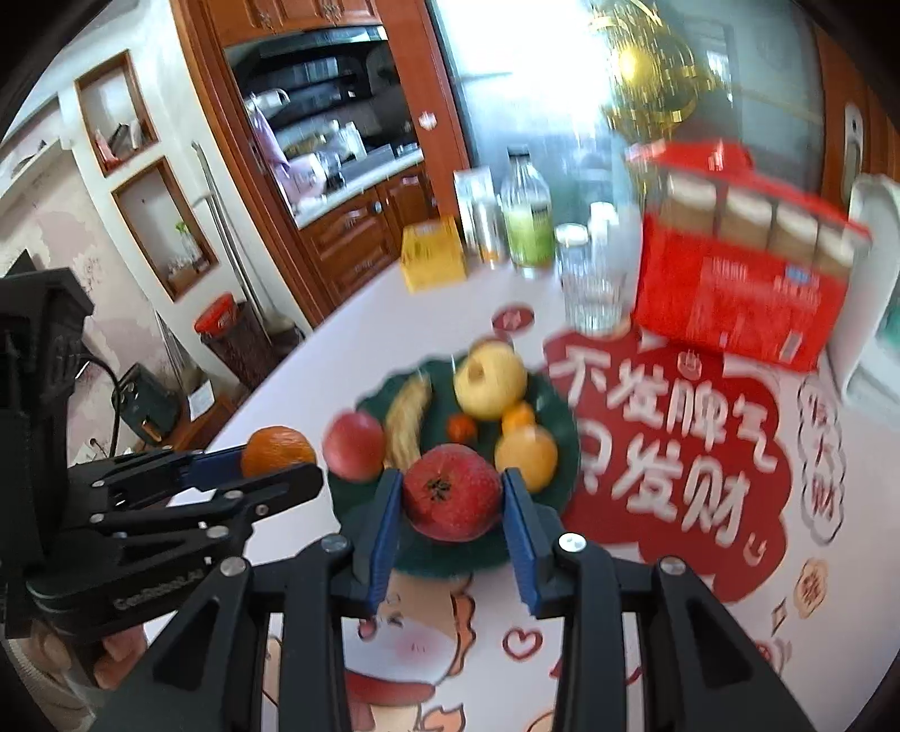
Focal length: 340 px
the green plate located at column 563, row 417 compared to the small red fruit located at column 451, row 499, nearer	the small red fruit
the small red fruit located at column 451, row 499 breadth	3.2 centimetres
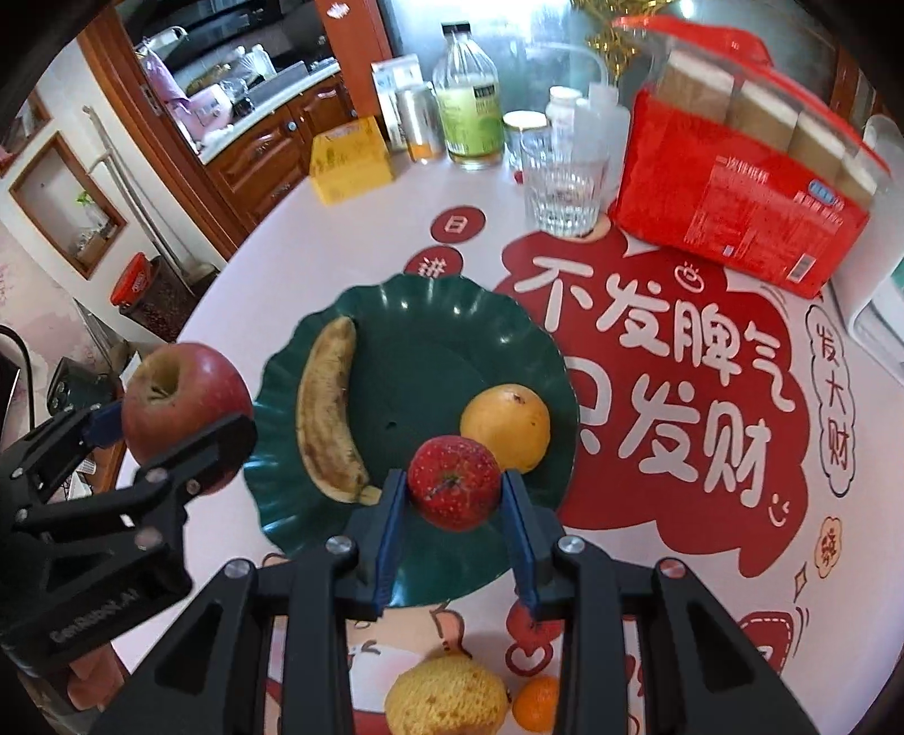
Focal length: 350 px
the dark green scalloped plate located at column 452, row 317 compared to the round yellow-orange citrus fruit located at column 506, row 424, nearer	the round yellow-orange citrus fruit
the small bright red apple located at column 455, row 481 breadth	3.1 centimetres
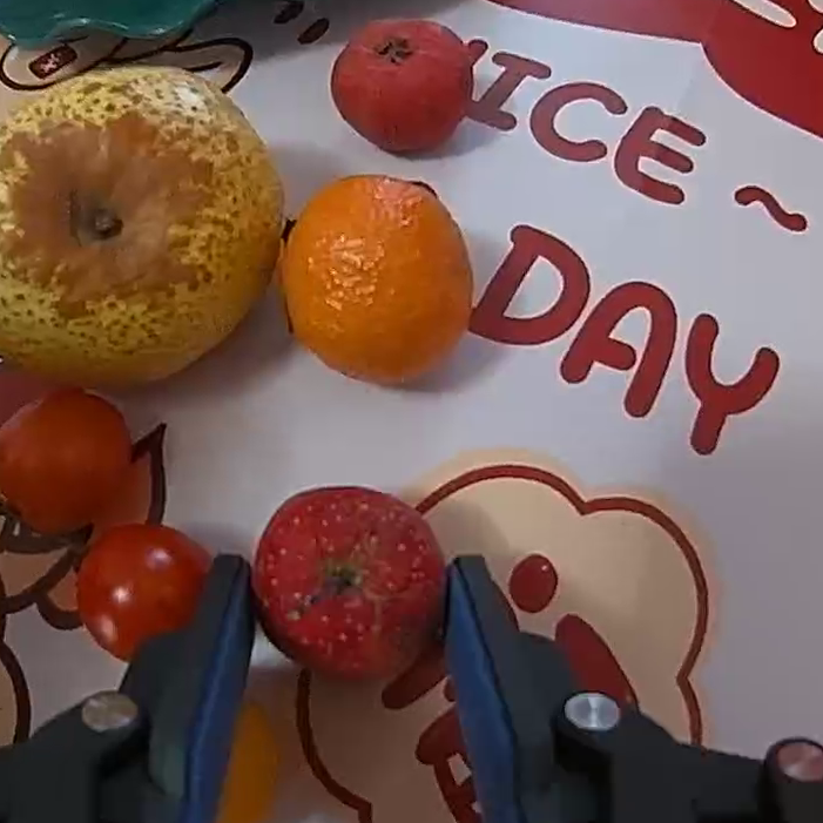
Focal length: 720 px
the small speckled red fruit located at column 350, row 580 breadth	3.1 centimetres
